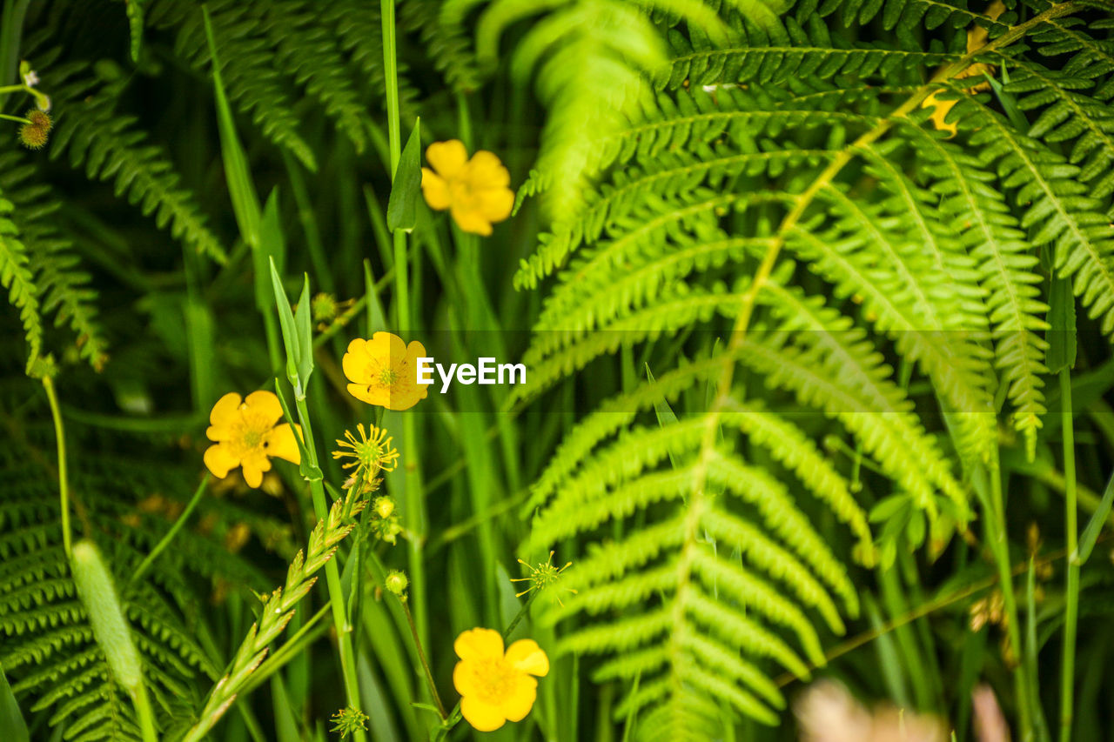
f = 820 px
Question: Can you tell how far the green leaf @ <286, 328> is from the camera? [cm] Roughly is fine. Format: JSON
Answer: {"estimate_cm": 21}

